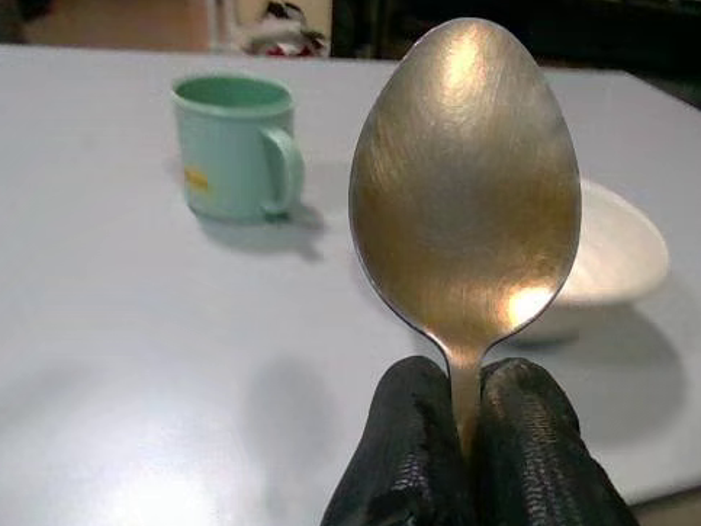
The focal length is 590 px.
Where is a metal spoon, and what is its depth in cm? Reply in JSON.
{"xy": [465, 172], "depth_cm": 11.5}
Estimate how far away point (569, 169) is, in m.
0.12
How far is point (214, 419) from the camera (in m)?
0.28
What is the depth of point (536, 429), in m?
0.07
